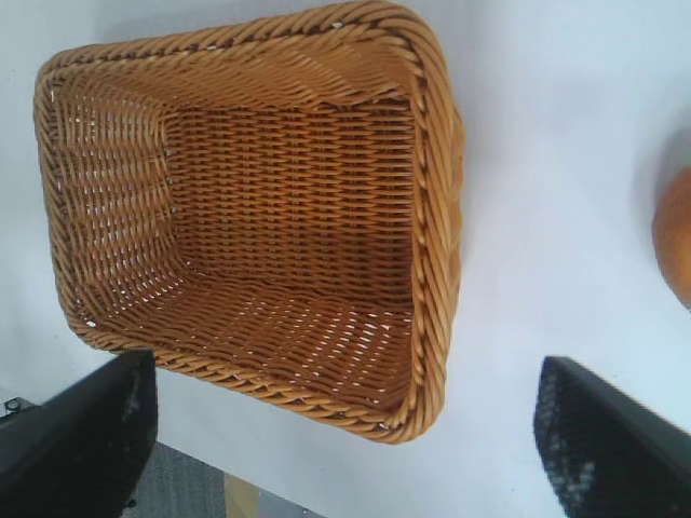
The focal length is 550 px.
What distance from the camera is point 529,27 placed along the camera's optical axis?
280 millimetres

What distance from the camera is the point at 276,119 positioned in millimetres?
363

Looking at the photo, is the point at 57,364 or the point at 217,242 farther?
the point at 57,364

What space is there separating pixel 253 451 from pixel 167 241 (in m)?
0.176

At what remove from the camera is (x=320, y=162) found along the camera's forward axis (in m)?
0.348

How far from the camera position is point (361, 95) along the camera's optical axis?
311 millimetres

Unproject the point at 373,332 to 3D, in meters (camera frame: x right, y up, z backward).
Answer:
(0.014, -0.050, -0.325)

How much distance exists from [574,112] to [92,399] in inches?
10.10

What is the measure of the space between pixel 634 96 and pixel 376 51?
128 millimetres

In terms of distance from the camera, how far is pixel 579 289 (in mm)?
289

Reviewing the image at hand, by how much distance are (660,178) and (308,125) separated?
19.8cm

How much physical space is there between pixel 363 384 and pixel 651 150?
17.6 cm

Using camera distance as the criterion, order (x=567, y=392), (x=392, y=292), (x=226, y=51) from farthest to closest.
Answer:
(x=392, y=292), (x=226, y=51), (x=567, y=392)

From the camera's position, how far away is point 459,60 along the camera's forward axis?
0.300m

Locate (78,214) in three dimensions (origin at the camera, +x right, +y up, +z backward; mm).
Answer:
(-186, 23, -384)

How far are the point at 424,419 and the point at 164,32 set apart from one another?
33.2 cm

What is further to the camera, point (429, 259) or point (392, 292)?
point (392, 292)

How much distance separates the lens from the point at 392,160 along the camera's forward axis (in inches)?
12.74

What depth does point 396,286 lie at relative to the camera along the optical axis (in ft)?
1.095

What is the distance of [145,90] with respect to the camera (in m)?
0.370

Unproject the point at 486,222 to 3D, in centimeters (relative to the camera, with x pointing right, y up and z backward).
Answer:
(7.6, 1.4, -30.8)

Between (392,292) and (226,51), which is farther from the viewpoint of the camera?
(392,292)

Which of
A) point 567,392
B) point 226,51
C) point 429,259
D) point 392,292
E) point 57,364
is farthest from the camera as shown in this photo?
point 57,364
